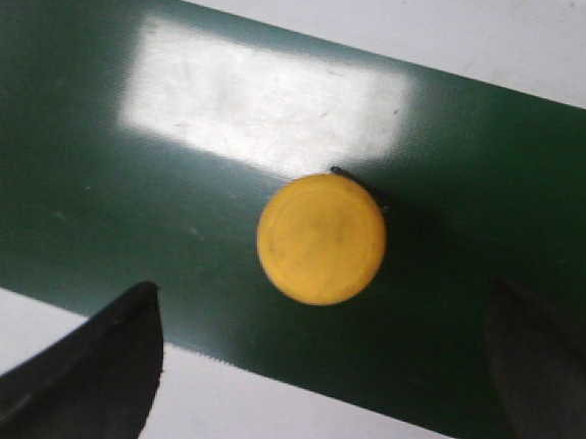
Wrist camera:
<question>Say how far the tool tip is from the yellow button @ (321, 237). In centimeters, please. Just the number.</question>
<answer>3.4</answer>
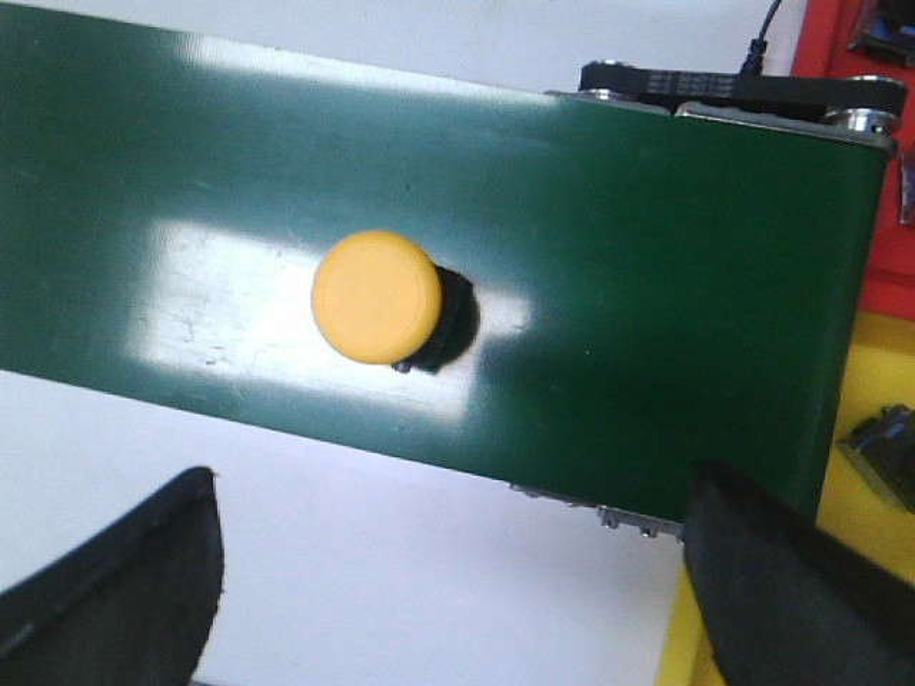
<question>Say how far the tool tip is from the yellow button @ (376, 292). In centimeters, please. Just the number.</question>
<answer>9.7</answer>
